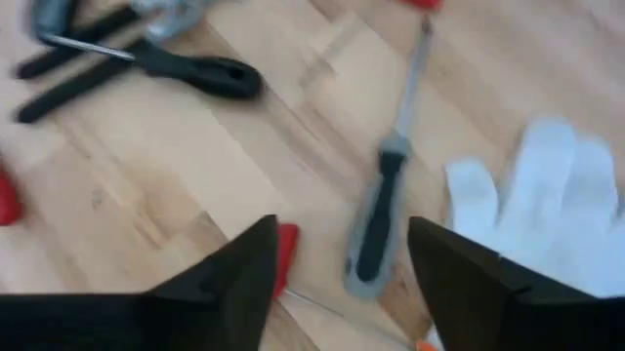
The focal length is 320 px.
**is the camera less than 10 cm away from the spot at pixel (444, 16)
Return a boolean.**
False

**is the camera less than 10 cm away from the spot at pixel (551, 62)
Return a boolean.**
False

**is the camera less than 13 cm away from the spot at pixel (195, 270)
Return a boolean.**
True

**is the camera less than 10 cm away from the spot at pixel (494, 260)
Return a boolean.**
True

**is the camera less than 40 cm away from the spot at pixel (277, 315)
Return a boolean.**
True

